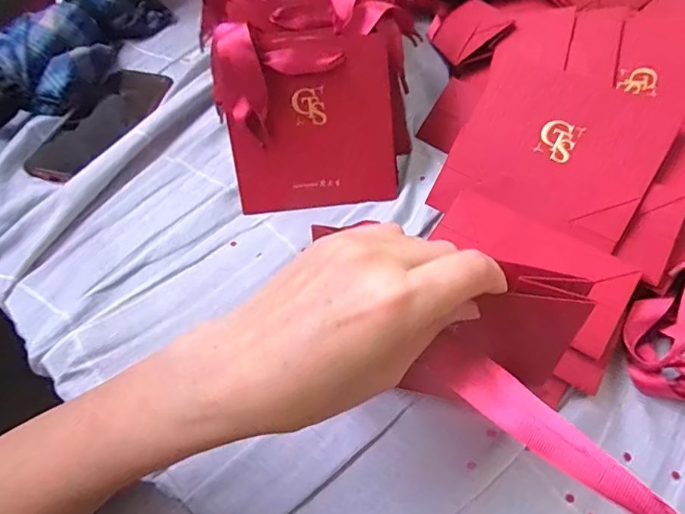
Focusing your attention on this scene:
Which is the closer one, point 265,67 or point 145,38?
point 265,67

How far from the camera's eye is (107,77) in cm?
53.4

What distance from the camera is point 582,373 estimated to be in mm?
303

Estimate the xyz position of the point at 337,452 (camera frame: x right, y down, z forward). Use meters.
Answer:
(-0.002, 0.127, 0.304)

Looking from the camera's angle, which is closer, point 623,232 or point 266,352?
point 266,352

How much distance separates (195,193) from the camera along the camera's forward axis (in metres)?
0.439

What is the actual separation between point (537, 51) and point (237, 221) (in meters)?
0.322

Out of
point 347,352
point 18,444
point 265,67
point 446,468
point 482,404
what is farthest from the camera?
point 265,67

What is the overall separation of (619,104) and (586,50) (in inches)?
4.11

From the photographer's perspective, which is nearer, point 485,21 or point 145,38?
point 485,21

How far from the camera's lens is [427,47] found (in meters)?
0.533

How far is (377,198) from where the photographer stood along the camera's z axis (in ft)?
1.402

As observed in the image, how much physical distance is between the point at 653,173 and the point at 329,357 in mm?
285

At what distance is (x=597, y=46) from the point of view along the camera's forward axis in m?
0.408

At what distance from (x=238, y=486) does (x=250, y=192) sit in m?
0.233

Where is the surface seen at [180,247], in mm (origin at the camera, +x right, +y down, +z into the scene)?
(-137, -8, 406)

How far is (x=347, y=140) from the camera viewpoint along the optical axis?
0.406 m

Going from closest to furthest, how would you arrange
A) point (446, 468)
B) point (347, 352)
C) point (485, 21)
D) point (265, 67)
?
point (347, 352) → point (446, 468) → point (265, 67) → point (485, 21)

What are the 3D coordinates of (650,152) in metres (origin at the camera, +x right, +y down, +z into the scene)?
(0.220, -0.074, 0.316)

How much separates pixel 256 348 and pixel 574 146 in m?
0.285

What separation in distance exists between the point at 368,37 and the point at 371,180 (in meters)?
0.119

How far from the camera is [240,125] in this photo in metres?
0.393

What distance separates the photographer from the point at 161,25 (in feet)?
1.956
